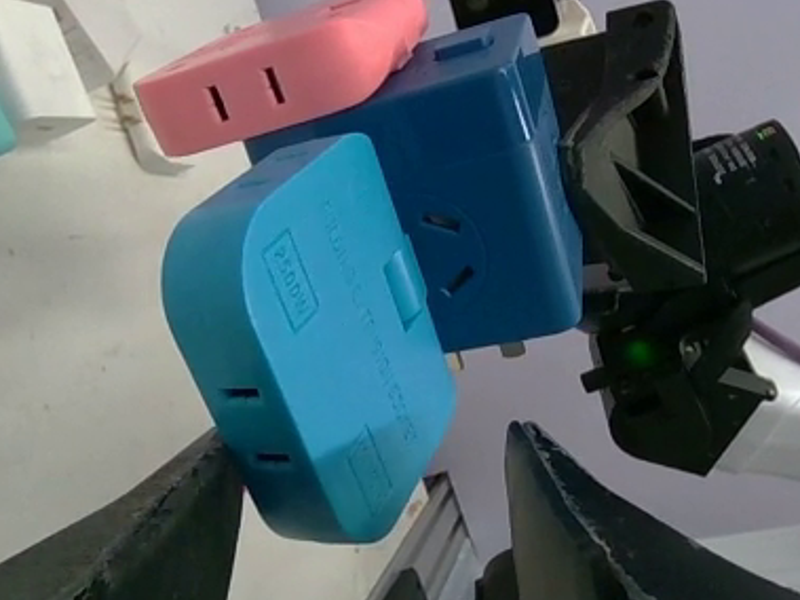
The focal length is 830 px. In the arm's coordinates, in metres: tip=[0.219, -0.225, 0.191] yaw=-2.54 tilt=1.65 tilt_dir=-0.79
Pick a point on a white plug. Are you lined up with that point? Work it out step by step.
White plug: pixel (9, 36)
Spot straight below the gripper: (377, 434)
Offset right in the image ≈ -0.058 m
Offset up in the image ≈ 0.242 m
Image right, in the arm's axes = (cos(yaw), sin(yaw)) = (cos(-2.54), sin(-2.54)) = (-0.824, -0.566)
Image up, in the arm's axes = (-sin(yaw), cos(yaw)) = (0.566, -0.824)
Move = offset right · image right + offset up · image up = -0.058 · (-0.824, -0.566) + 0.242 · (0.566, -0.824) = (0.185, -0.167) m
Target = tip + move = (0.219, -0.225) + (0.185, -0.167) = (0.404, -0.392) m
Distance to move = √(0.185² + (-0.167)²) = 0.249 m
Lined up (within 0.02 m)? 0.249 ≥ 0.02, so no
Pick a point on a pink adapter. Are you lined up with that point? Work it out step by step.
Pink adapter: pixel (298, 68)
Spot straight below the gripper: (377, 434)
Offset right in the image ≈ -0.051 m
Offset up in the image ≈ 0.049 m
Image right, in the arm's axes = (cos(yaw), sin(yaw)) = (cos(-2.54), sin(-2.54)) = (-0.824, -0.566)
Image up, in the arm's axes = (-sin(yaw), cos(yaw)) = (0.566, -0.824)
Move = offset right · image right + offset up · image up = -0.051 · (-0.824, -0.566) + 0.049 · (0.566, -0.824) = (0.070, -0.012) m
Target = tip + move = (0.219, -0.225) + (0.070, -0.012) = (0.289, -0.237) m
Distance to move = √(0.070² + (-0.012)²) = 0.071 m
Lined up (within 0.02 m)? 0.071 ≥ 0.02, so no
